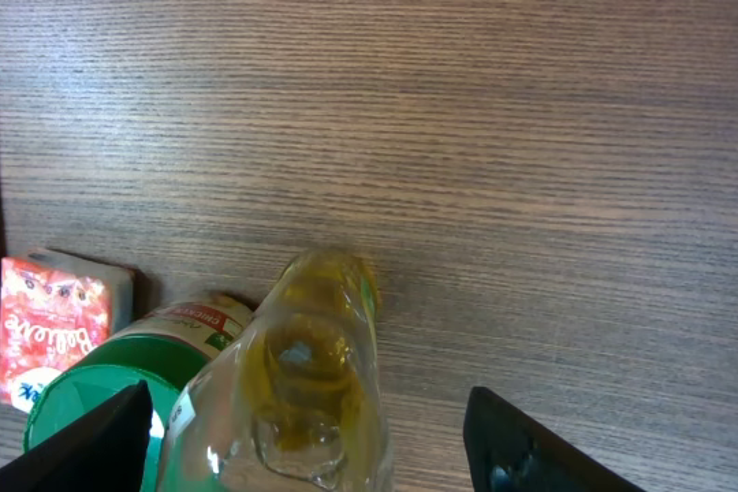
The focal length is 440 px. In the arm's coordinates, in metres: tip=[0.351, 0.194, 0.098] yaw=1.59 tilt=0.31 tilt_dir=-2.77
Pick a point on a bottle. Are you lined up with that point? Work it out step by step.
Bottle: pixel (279, 425)
Going straight down, the gripper lands at: (306, 407)
Error right in the picture ≈ -0.003 m
Error up in the picture ≈ 0.005 m, after correcting for the viewing angle (in raw pixels, the point is below the landing spot)
Picture right, in the arm's axes = (cos(yaw), sin(yaw)) = (cos(1.59), sin(1.59)) = (-0.019, 1.000)
Picture up, in the arm's axes = (-sin(yaw), cos(yaw)) = (-1.000, -0.019)
Move = error right · picture right + error up · picture up = -0.003 · (-0.019, 1.000) + 0.005 · (-1.000, -0.019) = (-0.005, -0.003) m
Goal = tip + move = (0.351, 0.194) + (-0.005, -0.003) = (0.346, 0.191) m
Distance to move = √((-0.005)² + (-0.003)²) = 0.006 m
Lined up (within 0.02 m)? 0.006 < 0.02, so yes
